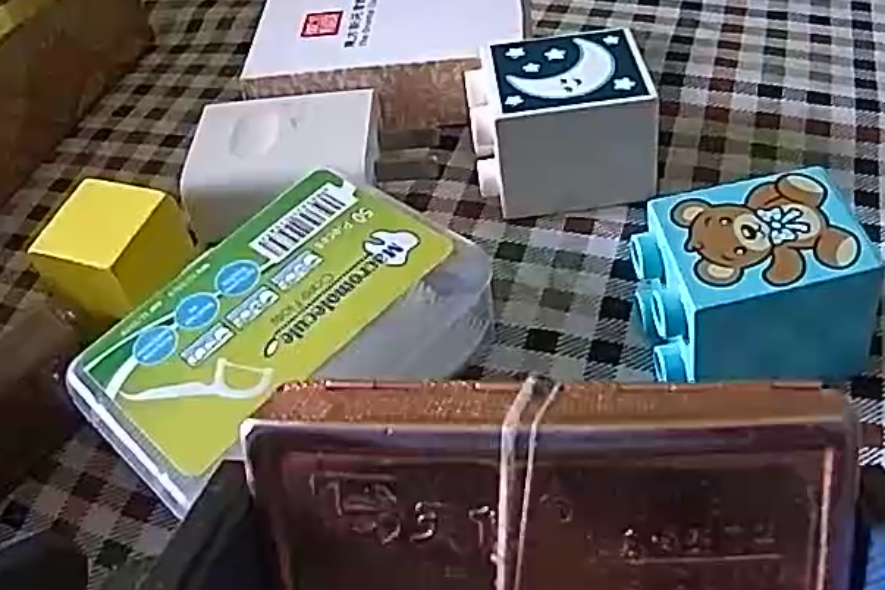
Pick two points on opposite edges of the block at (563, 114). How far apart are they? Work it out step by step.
Physical size ~ 4.2 cm
Endpoints: (554, 37), (575, 211)
Size in pixels = sqrt((575 - 554)**2 + (211 - 37)**2) = 175 px
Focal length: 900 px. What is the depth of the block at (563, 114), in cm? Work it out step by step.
Depth = focal length * physical size / size in pixels = 900 * 4.2 / 175 = 21.6 cm
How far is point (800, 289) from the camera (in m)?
0.155
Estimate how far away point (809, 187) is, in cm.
17.4
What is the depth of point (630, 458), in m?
0.097
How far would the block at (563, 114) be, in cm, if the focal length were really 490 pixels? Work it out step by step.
Depth = focal length * physical size / size in pixels = 490 * 4.2 / 175 = 11.8 cm
